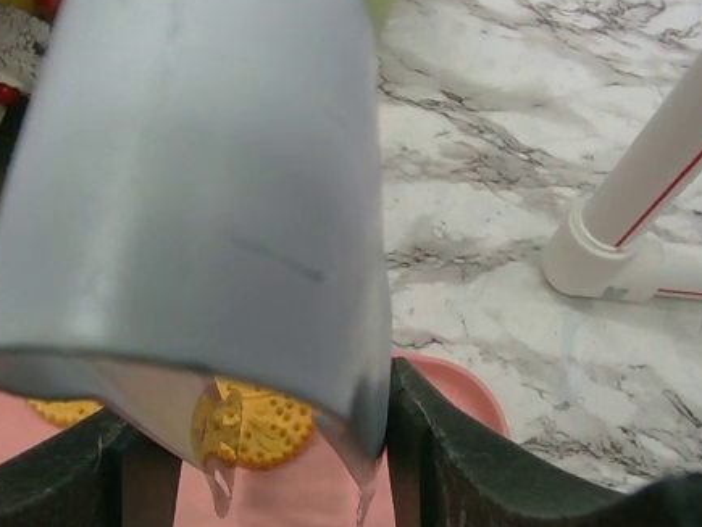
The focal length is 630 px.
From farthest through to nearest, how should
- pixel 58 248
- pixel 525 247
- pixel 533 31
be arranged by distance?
pixel 533 31 → pixel 525 247 → pixel 58 248

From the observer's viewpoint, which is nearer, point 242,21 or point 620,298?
point 242,21

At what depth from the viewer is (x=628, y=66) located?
396mm

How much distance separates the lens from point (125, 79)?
0.080 m

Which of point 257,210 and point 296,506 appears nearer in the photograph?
point 257,210

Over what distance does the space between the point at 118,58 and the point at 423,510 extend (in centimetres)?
7.6

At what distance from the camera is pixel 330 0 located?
100 millimetres

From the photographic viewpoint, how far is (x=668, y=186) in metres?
0.231

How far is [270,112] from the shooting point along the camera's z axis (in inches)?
3.36

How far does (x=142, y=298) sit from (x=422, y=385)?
0.067m

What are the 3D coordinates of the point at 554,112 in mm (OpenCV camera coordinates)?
(116, -87, 372)

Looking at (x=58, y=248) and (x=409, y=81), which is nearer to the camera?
(x=58, y=248)

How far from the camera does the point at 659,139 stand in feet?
0.730

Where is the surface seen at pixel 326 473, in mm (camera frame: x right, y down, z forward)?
(-10, 87, 259)

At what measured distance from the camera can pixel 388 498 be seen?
0.256 m

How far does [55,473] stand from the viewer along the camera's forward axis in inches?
3.14

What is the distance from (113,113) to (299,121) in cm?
2.5

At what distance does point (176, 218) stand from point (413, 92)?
31.4 centimetres

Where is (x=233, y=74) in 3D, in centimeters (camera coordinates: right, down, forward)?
(-1.6, -2.5, 8.4)

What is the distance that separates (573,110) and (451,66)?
0.075 metres

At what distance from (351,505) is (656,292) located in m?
0.172

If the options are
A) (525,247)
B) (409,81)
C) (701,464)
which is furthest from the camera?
(409,81)

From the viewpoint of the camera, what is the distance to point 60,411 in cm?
25.1
